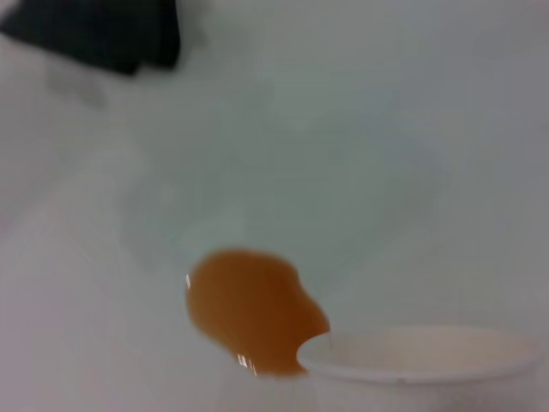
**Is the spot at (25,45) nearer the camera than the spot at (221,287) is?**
No.

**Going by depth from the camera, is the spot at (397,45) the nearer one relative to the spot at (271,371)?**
No.

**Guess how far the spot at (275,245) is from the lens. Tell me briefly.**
Close to 271 millimeters.

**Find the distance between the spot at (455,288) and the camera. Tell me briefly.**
Roughly 258 millimeters from the viewpoint.

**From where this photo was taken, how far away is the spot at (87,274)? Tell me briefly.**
267 millimeters, roughly.

